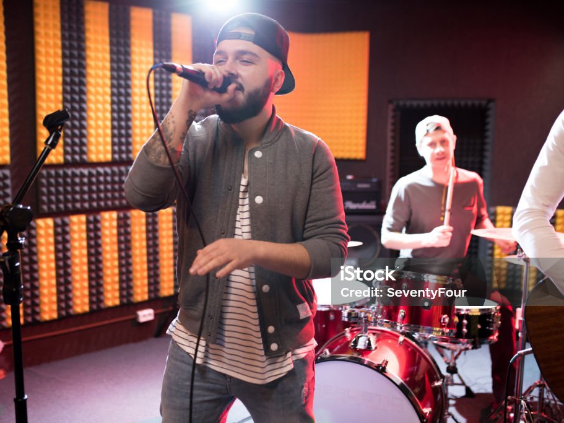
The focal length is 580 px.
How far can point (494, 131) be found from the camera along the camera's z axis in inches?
220

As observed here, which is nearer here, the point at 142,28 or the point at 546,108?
the point at 142,28

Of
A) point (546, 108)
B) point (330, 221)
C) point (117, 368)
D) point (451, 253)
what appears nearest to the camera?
point (330, 221)

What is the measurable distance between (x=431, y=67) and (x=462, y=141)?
800 millimetres

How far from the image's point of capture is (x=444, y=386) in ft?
9.25

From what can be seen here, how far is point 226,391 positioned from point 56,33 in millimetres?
3415

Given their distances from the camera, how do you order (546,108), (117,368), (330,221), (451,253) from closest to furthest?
(330,221) → (451,253) → (117,368) → (546,108)

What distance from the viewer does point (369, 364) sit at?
103 inches

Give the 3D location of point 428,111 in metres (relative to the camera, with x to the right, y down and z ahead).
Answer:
(1.46, -1.00, 5.77)

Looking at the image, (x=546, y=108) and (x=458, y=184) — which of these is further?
(x=546, y=108)

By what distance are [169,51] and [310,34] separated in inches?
60.0

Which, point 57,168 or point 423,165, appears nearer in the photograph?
point 57,168

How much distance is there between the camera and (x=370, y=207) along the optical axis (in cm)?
512

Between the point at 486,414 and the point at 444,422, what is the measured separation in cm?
96

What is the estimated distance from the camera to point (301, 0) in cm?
549

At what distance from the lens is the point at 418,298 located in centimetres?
269

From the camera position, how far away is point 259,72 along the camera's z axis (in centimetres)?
149

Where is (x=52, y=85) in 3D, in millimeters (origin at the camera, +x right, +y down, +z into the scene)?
(-1646, -905, 4109)

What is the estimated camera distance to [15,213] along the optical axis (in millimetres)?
1561

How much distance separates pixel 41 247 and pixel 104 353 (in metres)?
0.99

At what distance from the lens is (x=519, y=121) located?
18.2ft

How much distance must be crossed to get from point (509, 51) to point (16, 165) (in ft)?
14.4

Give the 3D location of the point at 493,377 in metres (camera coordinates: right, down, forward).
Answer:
(1.35, 1.06, 3.73)
